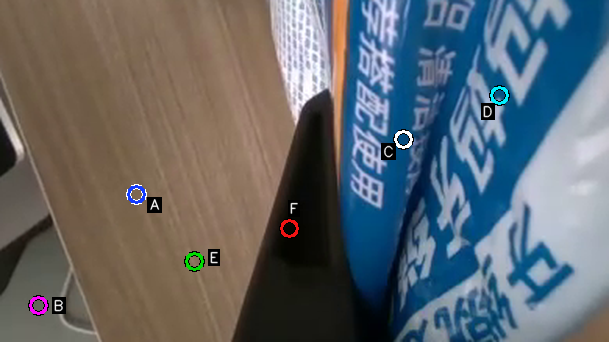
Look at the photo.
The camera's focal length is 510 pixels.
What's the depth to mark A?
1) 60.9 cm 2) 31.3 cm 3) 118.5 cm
2
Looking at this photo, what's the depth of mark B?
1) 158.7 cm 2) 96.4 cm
2
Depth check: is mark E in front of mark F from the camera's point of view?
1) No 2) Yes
1
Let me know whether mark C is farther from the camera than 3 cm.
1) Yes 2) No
1
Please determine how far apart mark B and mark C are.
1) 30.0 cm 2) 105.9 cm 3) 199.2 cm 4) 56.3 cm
2
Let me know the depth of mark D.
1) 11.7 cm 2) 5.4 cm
2
